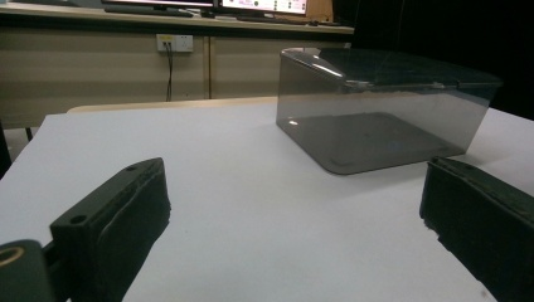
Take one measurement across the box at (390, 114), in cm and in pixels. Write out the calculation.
Real span ≈ 25.4 cm
Edge pixels: (277, 106), (481, 121)
Apparent span = √((481 − 277)² + (121 − 106)²) = 205 px
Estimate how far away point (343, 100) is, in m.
0.26
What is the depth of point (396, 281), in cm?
18.1
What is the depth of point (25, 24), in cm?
110.3
